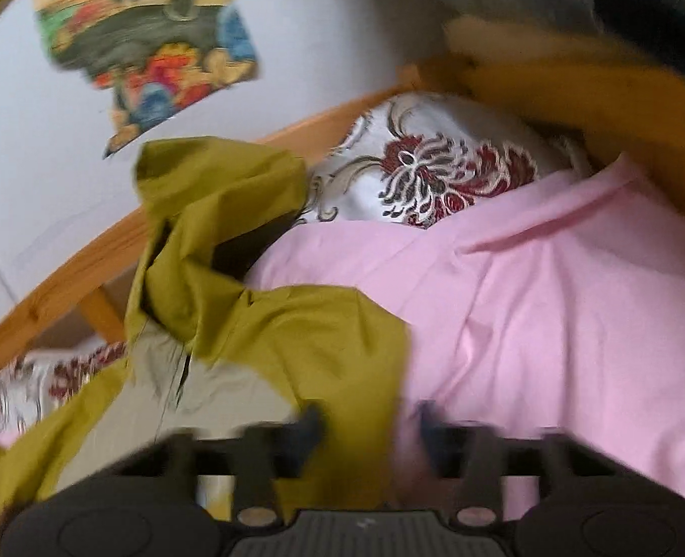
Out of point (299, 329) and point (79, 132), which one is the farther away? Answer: Point (79, 132).
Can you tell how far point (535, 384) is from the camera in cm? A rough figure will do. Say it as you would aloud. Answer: Eighteen centimetres.
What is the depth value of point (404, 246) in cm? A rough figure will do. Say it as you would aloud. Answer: Twenty-five centimetres.
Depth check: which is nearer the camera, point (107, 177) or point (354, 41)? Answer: Point (354, 41).
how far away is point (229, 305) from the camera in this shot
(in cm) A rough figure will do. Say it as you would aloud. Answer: Thirty-one centimetres.
